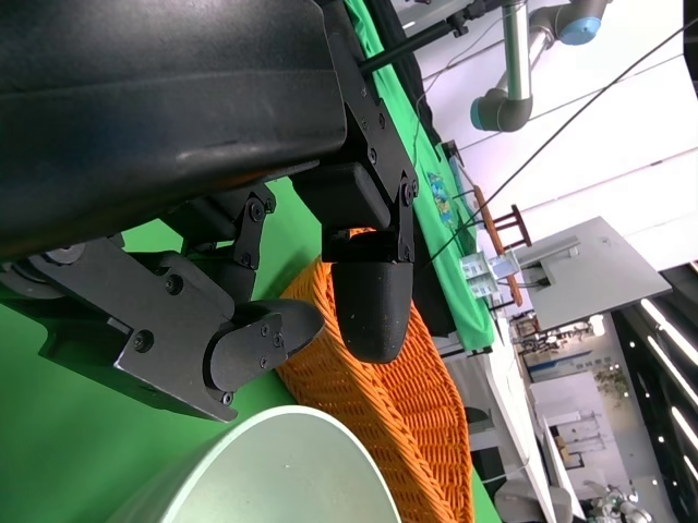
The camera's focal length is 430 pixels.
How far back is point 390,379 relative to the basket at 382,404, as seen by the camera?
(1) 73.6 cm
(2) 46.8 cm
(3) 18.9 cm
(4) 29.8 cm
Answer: 3
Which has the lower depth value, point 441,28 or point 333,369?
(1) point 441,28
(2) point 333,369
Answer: 2
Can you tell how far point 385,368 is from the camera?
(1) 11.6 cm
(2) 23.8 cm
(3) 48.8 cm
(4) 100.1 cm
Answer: 3
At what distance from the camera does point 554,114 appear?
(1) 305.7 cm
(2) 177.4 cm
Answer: 2
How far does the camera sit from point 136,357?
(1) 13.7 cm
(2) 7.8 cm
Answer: 2
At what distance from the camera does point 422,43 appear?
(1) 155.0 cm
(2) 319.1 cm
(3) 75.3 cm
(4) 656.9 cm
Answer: 3
